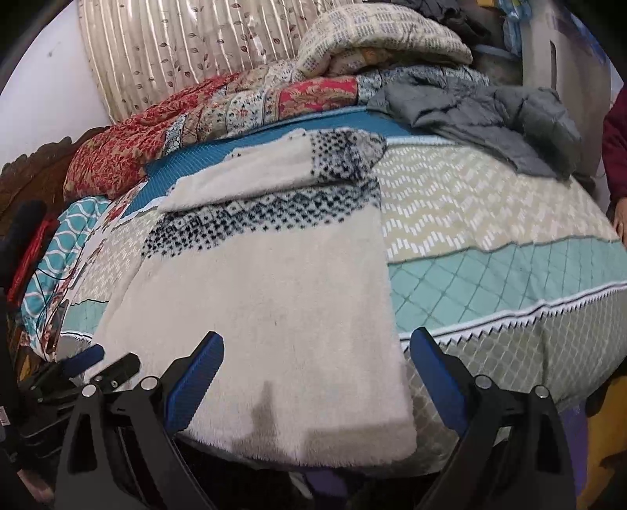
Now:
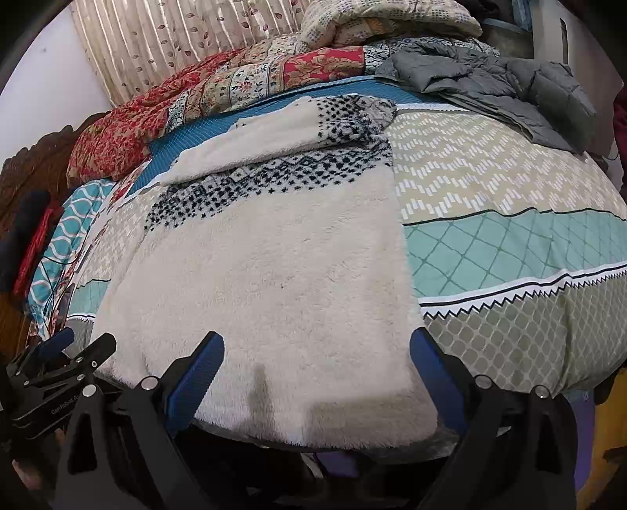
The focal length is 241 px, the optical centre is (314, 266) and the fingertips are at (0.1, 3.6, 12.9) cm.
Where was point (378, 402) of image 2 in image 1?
[364, 428]
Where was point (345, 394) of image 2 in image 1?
[334, 421]
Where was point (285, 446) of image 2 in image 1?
[278, 465]
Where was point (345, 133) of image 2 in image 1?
[336, 172]
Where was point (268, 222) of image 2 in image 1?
[262, 259]
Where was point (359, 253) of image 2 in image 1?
[347, 293]
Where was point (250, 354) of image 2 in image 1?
[247, 385]
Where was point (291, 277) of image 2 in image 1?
[284, 315]
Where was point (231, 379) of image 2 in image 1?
[229, 407]
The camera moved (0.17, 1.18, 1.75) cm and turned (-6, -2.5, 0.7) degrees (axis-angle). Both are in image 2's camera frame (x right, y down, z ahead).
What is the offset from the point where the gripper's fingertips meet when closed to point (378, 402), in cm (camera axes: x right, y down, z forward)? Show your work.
Match in image 1: (364, 428)
Lens distortion: too large to triangulate
Depth by eye ~ 12.0 cm
Right of the camera ~ 3.7 cm
Down from the camera ~ 7.9 cm
Offset = (right, down, depth) - fingertips = (3.7, 7.9, 12.0) - (0.1, 3.6, 12.9) = (3.6, 4.3, -0.9) cm
Between the fingers? no
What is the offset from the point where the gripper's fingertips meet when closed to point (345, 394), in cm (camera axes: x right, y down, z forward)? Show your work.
Match in image 1: (334, 421)
Lens distortion: too large to triangulate
Depth by eye ~ 12.9 cm
Right of the camera ~ 1.8 cm
Down from the camera ~ 7.7 cm
Offset = (right, down, depth) - fingertips = (1.8, 7.7, 12.9) - (0.1, 3.6, 12.9) = (1.7, 4.1, 0.0) cm
Between the fingers? no
